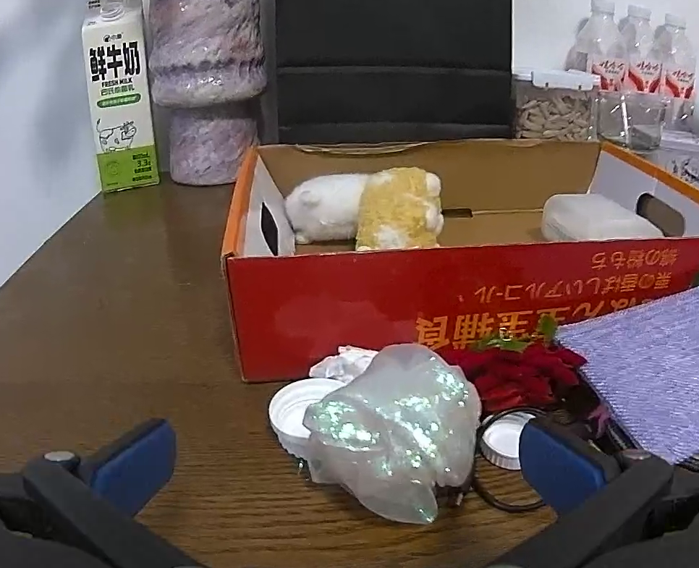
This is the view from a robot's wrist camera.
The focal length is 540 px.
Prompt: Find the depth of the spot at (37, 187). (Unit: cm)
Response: Approx. 69.7 cm

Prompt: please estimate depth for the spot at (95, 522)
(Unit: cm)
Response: Approx. 7.0 cm

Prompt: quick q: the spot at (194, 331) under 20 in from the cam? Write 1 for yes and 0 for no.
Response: 1

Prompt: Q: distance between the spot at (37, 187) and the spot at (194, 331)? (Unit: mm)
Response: Approx. 550 mm

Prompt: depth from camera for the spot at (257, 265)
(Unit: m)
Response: Approx. 0.241 m

